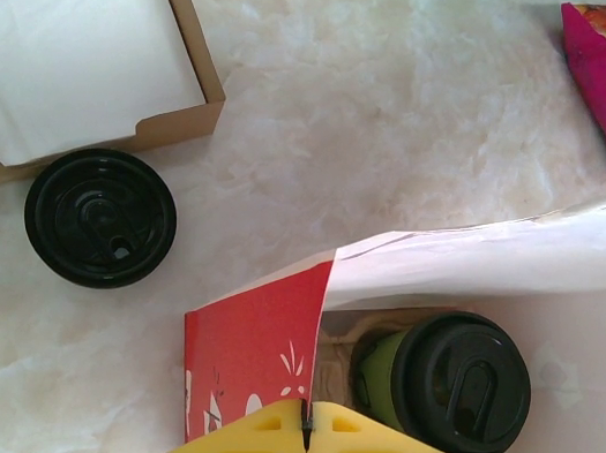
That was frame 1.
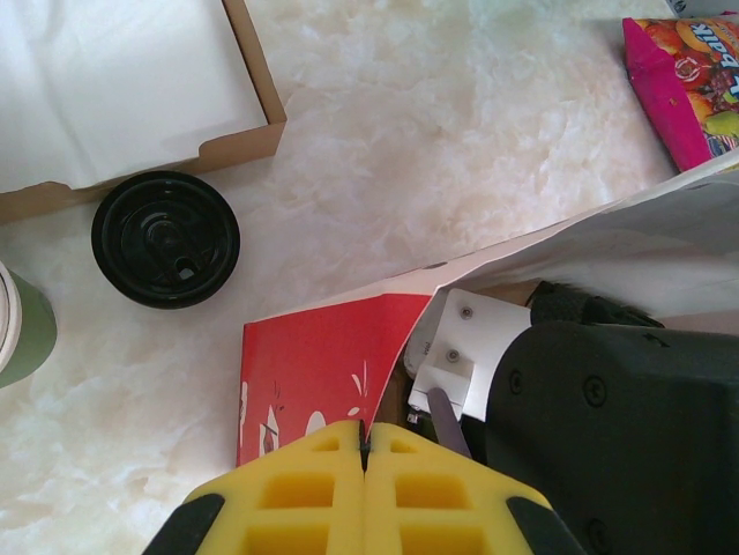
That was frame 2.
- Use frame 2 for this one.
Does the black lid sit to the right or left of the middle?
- Left
